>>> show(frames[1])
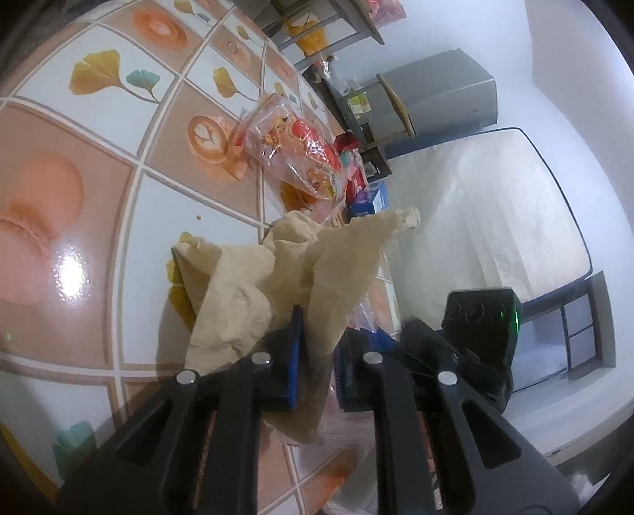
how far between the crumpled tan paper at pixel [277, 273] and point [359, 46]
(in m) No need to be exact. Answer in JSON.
{"value_m": 2.37}
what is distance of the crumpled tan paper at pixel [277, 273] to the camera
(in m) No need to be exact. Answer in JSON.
{"value_m": 0.13}
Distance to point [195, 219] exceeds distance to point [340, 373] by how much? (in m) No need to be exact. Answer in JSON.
{"value_m": 0.04}
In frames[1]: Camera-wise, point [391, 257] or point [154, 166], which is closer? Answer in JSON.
{"value": "point [154, 166]"}
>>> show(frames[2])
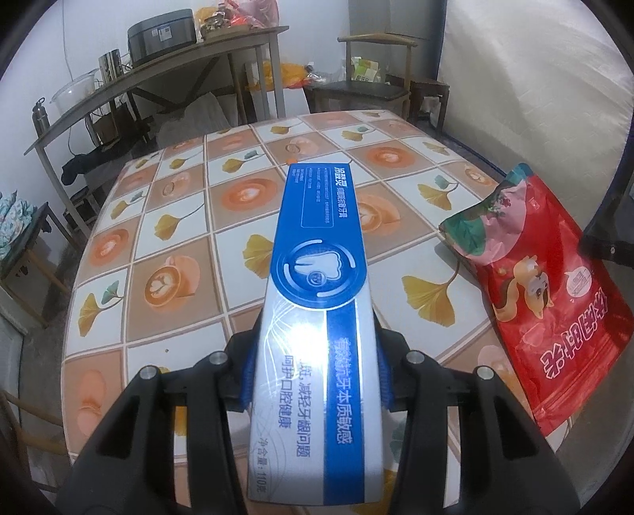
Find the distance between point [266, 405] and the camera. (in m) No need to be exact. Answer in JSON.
{"value_m": 0.06}
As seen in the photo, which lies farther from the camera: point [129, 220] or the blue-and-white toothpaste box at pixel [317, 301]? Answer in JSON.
{"value": "point [129, 220]"}
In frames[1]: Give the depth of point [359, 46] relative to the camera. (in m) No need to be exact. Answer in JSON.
{"value_m": 1.56}
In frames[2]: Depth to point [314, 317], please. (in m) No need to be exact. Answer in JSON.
{"value_m": 0.08}
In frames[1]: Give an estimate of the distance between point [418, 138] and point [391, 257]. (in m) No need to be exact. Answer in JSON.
{"value_m": 1.17}
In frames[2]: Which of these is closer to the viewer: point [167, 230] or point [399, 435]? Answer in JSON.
{"value": "point [399, 435]"}
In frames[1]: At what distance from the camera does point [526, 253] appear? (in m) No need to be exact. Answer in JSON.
{"value_m": 1.25}
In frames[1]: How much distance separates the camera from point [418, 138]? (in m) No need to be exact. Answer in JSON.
{"value_m": 1.93}
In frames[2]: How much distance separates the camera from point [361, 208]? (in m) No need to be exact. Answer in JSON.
{"value_m": 0.24}
